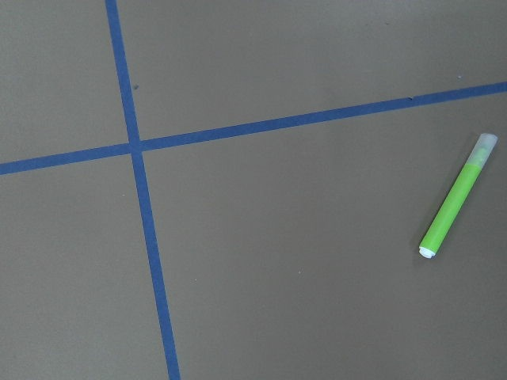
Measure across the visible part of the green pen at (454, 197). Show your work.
True span: about 13.6 cm
Edges: (423, 256), (490, 134)
Span in the image = sqrt((490 - 423)^2 + (256 - 134)^2) = 139 px
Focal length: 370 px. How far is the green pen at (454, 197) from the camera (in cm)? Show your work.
Distance = focal length * true span / span in the image = 370 * 13.6 / 139 = 36.2 cm
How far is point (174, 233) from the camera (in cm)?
34.3
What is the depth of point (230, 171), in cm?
34.8
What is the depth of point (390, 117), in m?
0.360
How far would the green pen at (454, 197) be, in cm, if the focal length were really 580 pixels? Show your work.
Distance = focal length * true span / span in the image = 580 * 13.6 / 139 = 56.7 cm
